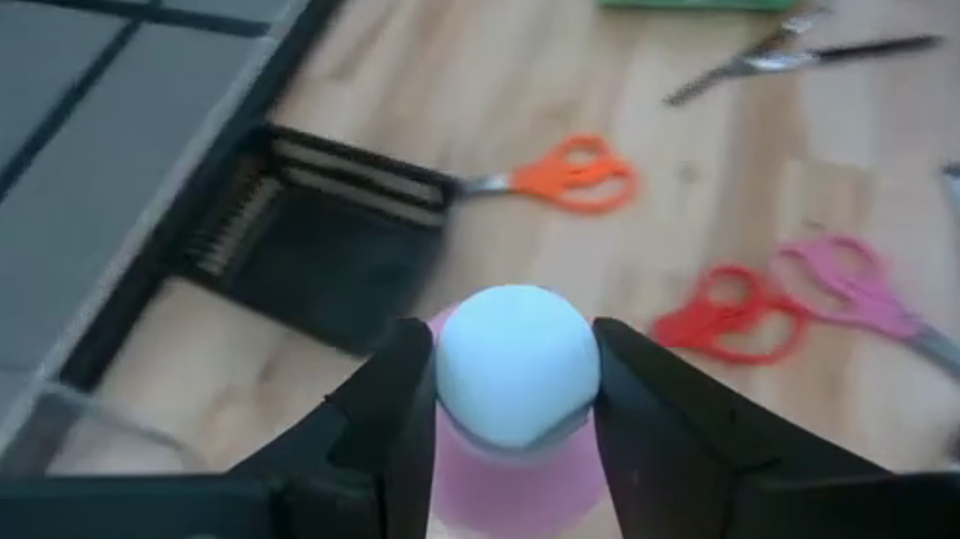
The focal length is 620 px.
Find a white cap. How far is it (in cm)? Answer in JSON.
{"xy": [517, 344], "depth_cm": 9.7}
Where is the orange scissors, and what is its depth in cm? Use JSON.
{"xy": [580, 165], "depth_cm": 39.6}
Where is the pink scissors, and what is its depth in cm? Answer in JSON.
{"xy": [853, 281], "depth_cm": 33.2}
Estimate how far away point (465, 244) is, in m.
0.384
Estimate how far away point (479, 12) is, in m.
0.490
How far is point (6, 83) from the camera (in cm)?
190.5
